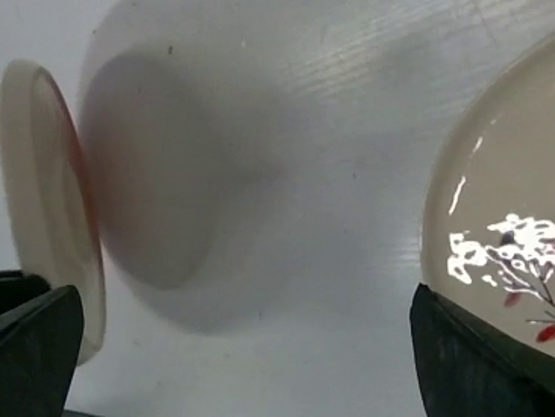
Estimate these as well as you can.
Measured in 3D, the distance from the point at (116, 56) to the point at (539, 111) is 299 mm.
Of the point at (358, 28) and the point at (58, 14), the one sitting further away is the point at (58, 14).
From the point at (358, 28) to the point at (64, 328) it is 227 mm.
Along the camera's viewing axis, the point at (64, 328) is 135 mm out.
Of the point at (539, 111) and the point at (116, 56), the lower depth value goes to the point at (539, 111).
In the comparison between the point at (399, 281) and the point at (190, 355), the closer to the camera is the point at (399, 281).
